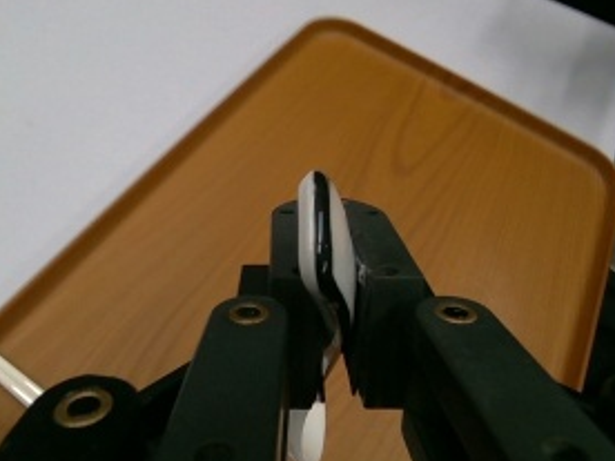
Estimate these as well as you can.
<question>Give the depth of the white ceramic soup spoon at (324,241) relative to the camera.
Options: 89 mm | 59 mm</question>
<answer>89 mm</answer>
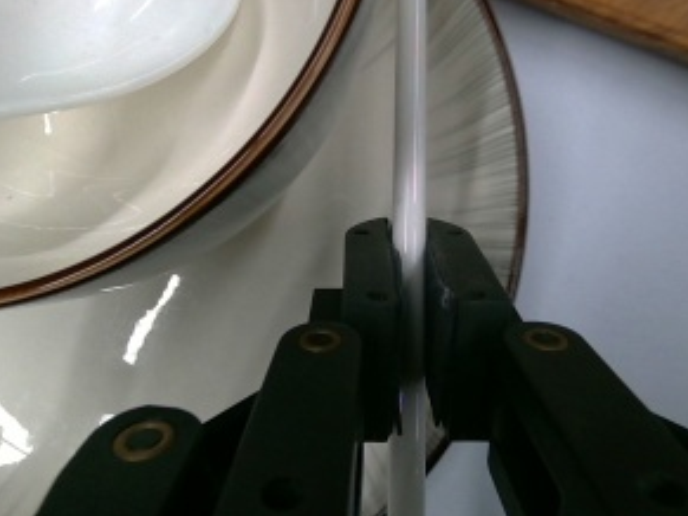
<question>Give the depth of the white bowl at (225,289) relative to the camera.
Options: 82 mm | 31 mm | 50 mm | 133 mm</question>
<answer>133 mm</answer>
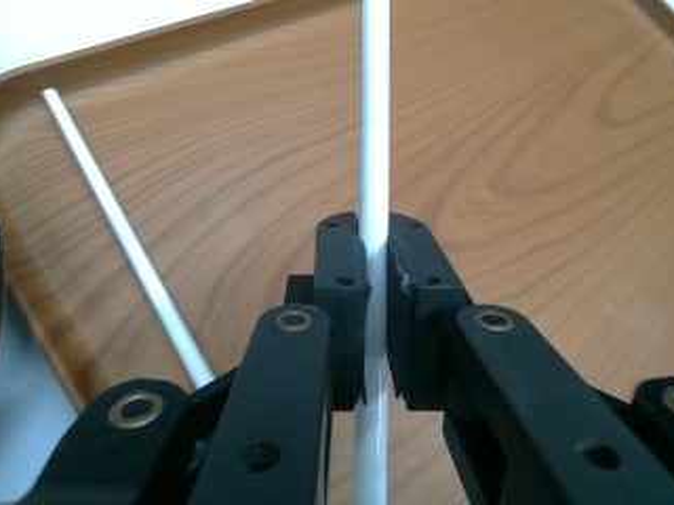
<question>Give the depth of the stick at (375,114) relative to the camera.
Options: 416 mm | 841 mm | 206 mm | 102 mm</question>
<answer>102 mm</answer>
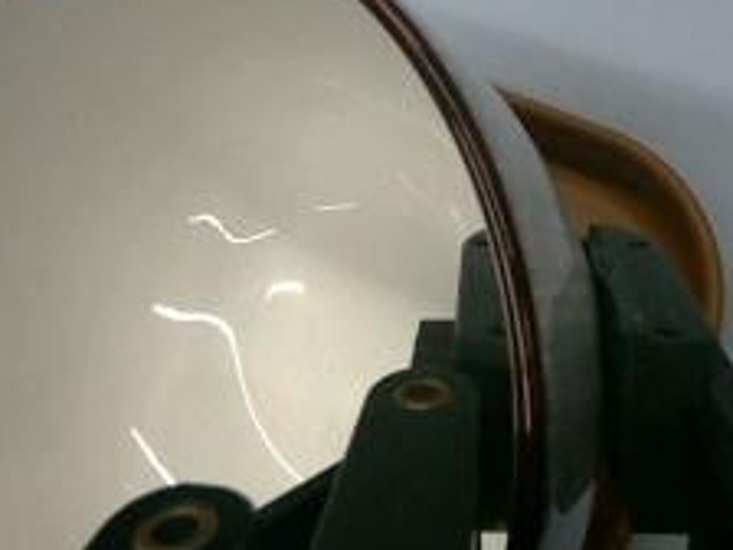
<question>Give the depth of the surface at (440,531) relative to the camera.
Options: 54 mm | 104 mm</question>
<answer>54 mm</answer>
